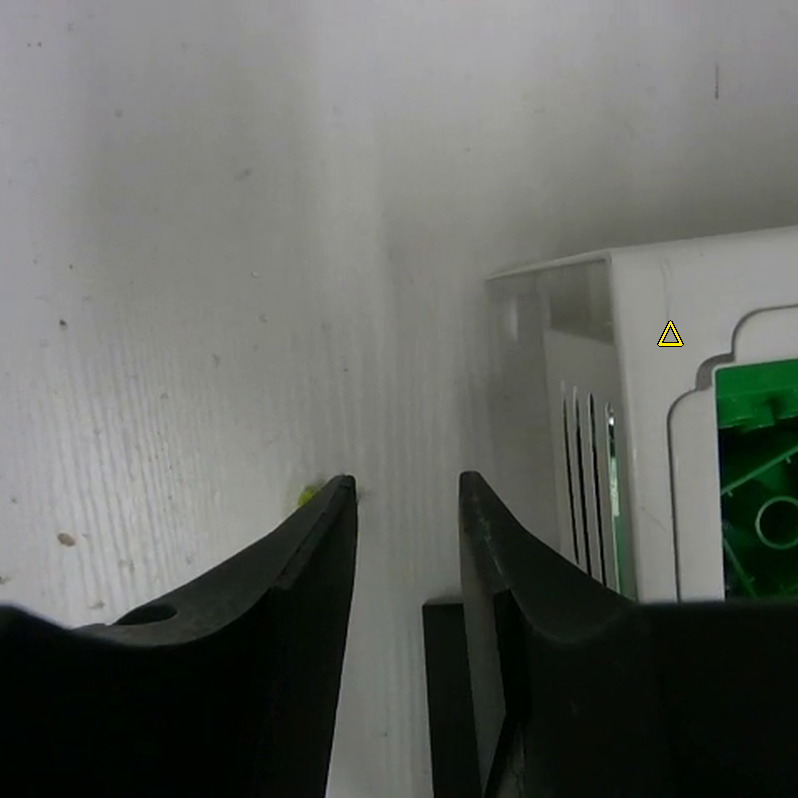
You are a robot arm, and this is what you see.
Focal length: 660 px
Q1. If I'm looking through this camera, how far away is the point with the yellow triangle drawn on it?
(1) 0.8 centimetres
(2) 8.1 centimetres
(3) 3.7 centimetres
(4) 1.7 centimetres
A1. 2

